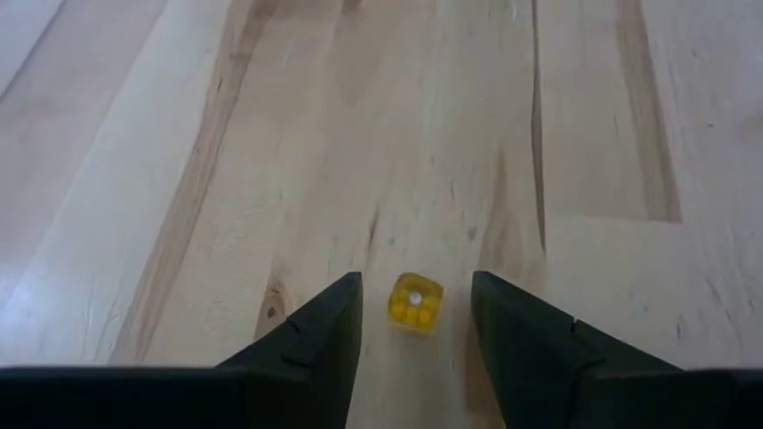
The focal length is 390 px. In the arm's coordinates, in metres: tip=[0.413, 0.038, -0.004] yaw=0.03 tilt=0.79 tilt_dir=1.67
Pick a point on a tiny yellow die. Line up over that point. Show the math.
Tiny yellow die: at (414, 302)
Going straight down, the gripper lands at: (420, 286)
Error right in the picture ≈ -0.002 m
Error up in the picture ≈ -0.005 m
Picture right, in the arm's axes = (cos(yaw), sin(yaw)) = (cos(0.03), sin(0.03)) = (1.000, 0.030)
Picture up, in the arm's axes = (-sin(yaw), cos(yaw)) = (-0.030, 1.000)
Move = error right × picture right + error up × picture up = -0.002 × (1.000, 0.030) + (-0.005) × (-0.030, 1.000) = (-0.002, -0.005) m
New position = tip + move = (0.413, 0.038) + (-0.002, -0.005) = (0.411, 0.033) m
Length of the move = √((-0.002)² + (-0.005)²) = 0.005 m
Already lined up (within 0.02 m)? 0.005 < 0.02, so yes
